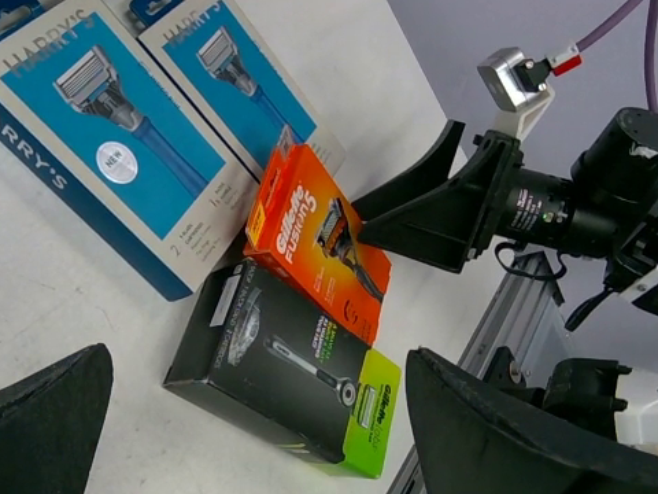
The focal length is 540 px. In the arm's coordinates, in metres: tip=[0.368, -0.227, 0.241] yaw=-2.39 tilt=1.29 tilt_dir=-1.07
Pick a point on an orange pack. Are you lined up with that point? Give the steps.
Orange pack: at (303, 225)
Going straight down, the gripper lands at: (23, 410)
Gap right in the picture ≈ 0.162 m
Gap up in the picture ≈ 0.146 m
Picture right, in the arm's axes = (cos(yaw), sin(yaw)) = (cos(-2.39), sin(-2.39)) = (-0.731, -0.683)
Picture up, in the arm's axes = (-sin(yaw), cos(yaw)) = (0.683, -0.731)
Move = gap right × picture right + gap up × picture up = 0.162 × (-0.731, -0.683) + 0.146 × (0.683, -0.731) = (-0.019, -0.217) m
Target = tip + move = (0.368, -0.227) + (-0.019, -0.217) = (0.349, -0.444) m
Distance to move = √((-0.019)² + (-0.217)²) = 0.218 m
Lined up (within 0.02 m)? 0.218 ≥ 0.02, so no
